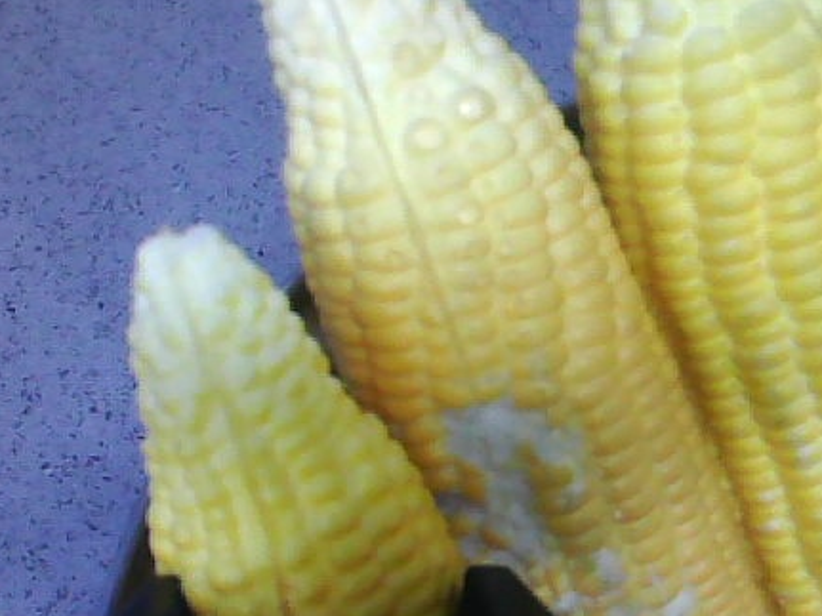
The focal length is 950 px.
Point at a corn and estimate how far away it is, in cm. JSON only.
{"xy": [302, 534], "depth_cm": 10.9}
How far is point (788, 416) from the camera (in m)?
0.140
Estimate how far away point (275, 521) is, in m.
0.109
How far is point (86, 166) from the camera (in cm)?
33.2
